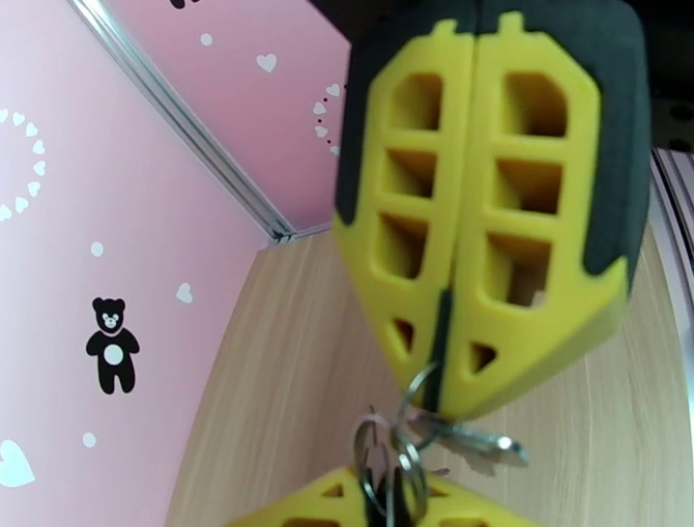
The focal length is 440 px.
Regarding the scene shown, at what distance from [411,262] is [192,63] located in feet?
2.468

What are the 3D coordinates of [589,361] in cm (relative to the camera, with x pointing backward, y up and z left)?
(-37.6, -9.8, -24.0)

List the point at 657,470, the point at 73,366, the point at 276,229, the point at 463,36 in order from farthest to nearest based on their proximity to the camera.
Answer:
the point at 276,229, the point at 73,366, the point at 657,470, the point at 463,36

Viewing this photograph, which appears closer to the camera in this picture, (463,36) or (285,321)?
(463,36)

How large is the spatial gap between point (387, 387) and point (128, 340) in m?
0.414

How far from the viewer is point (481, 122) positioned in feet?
0.203

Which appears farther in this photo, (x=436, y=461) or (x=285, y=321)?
(x=285, y=321)

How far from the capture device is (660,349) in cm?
33.5

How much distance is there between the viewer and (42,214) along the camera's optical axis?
52.8cm

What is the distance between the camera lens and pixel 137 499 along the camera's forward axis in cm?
53.9

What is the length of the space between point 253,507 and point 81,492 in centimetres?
27.2

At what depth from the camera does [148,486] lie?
565mm

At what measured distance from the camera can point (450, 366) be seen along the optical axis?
67mm

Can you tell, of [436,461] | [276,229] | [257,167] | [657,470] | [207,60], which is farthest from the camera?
[276,229]

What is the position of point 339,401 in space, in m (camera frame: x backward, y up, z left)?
(-0.531, -0.173, 0.011)

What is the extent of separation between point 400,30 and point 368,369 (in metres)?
0.499

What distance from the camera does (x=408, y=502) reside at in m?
0.071

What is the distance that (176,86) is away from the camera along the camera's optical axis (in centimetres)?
71.9

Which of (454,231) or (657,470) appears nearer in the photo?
(454,231)

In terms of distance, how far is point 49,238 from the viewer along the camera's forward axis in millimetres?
533

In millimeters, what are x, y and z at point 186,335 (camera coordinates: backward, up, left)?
(-712, -124, 279)

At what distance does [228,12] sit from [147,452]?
0.704 m

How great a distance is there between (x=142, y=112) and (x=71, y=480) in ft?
2.096
